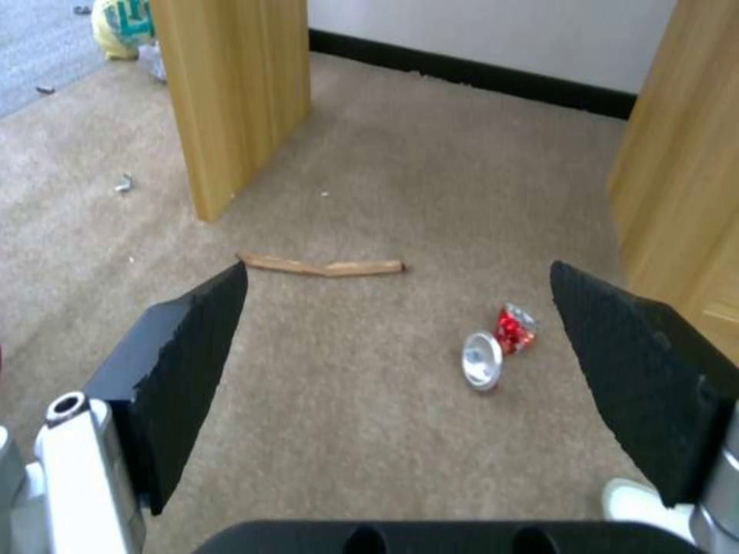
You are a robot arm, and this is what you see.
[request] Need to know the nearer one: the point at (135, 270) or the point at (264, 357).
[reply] The point at (264, 357) is closest.
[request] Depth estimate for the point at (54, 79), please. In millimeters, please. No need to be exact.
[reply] It's roughly 935 mm from the lens.
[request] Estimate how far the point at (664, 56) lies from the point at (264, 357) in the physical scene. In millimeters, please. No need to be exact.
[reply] Best guess: 711 mm.
